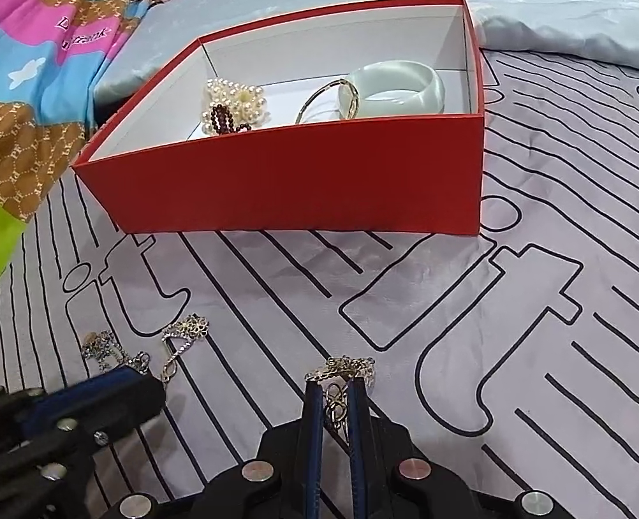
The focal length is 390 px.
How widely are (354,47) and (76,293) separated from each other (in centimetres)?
27.8

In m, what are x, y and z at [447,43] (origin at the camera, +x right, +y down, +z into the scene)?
(0.096, -0.171, 0.264)

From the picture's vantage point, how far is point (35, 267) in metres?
0.269

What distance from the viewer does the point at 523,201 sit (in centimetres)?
18.3

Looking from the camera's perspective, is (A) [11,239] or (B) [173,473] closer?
(B) [173,473]

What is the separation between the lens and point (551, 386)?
127 mm

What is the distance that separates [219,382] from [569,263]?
0.169 m

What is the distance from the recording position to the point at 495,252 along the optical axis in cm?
16.9

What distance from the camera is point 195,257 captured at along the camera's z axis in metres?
0.220

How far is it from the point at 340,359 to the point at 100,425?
0.322 ft

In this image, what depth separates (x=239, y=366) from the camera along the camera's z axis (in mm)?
170

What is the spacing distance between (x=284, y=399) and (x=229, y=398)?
0.084 ft

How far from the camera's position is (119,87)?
409 millimetres

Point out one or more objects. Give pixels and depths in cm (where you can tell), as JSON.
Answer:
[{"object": "small gold chain", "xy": [342, 366]}, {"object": "pale green bangle", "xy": [400, 88]}, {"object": "red box", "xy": [295, 181], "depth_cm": 17.8}, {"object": "thin gold bangle", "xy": [326, 100]}]

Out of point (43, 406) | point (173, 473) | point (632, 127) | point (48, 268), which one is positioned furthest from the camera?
point (48, 268)

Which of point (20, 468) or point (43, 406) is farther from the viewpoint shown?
point (43, 406)

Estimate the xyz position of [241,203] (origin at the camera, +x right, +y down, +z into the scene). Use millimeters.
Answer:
(-40, -29, 201)

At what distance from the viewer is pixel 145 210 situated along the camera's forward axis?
0.226 meters
